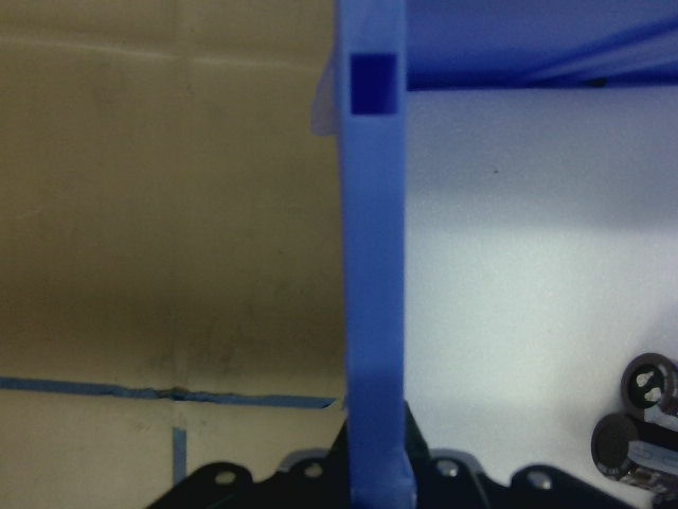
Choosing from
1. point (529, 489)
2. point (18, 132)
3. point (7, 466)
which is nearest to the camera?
point (529, 489)

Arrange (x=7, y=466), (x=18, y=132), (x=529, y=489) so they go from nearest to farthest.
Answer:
(x=529, y=489) → (x=18, y=132) → (x=7, y=466)

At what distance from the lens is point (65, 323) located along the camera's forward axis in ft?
1.122

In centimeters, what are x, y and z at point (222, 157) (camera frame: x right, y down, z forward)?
(-7.8, -6.3, 31.9)

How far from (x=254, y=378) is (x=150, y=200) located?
145 millimetres

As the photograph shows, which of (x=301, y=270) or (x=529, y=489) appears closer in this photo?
(x=529, y=489)

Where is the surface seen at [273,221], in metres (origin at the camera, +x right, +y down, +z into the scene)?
(-0.047, -0.022, 0.331)

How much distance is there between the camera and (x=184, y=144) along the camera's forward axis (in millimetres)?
316

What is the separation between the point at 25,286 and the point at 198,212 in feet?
0.428

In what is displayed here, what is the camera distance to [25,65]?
0.981 feet

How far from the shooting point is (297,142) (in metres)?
0.319

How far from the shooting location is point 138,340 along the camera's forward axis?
34.8 cm

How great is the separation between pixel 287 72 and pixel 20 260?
0.218 m

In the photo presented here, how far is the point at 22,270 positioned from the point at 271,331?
17.3 cm

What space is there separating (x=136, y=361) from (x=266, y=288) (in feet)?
0.357

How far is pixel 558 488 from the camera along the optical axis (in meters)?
0.104

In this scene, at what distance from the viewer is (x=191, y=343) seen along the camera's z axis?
35.0cm

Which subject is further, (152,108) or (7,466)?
(7,466)

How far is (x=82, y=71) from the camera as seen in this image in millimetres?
302

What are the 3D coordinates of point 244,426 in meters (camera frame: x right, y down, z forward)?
(-0.075, 0.130, 0.369)

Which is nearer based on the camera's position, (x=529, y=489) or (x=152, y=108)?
(x=529, y=489)

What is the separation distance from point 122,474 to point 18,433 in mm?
81

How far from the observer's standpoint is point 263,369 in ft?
1.174
